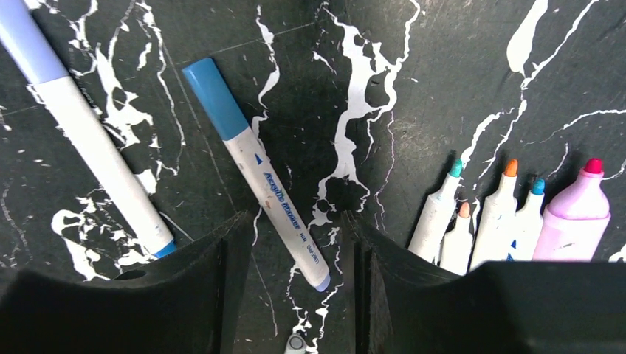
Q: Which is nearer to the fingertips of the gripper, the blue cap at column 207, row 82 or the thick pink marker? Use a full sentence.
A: Of the blue cap at column 207, row 82 and the thick pink marker, the fingers are closer to the blue cap.
